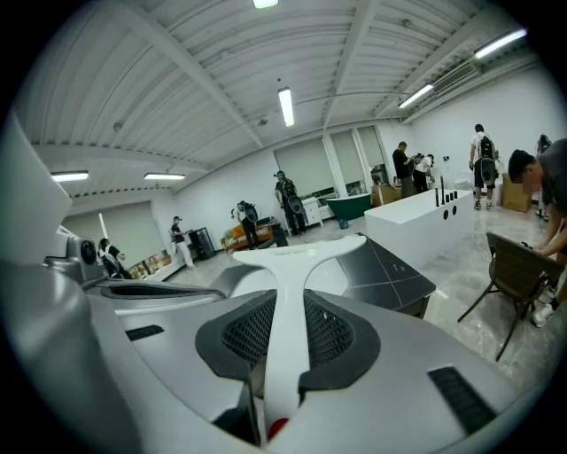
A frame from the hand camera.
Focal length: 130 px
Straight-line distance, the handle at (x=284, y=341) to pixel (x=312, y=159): 4.28 m.
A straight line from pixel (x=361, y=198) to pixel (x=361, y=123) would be 2.42 m long.
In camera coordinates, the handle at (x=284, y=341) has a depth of 0.08 m.
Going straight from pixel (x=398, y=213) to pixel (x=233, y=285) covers 1.58 m.
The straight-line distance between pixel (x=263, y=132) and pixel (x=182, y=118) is 1.96 m.
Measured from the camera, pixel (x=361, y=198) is 3.10 m away.
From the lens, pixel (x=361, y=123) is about 3.16 m away.
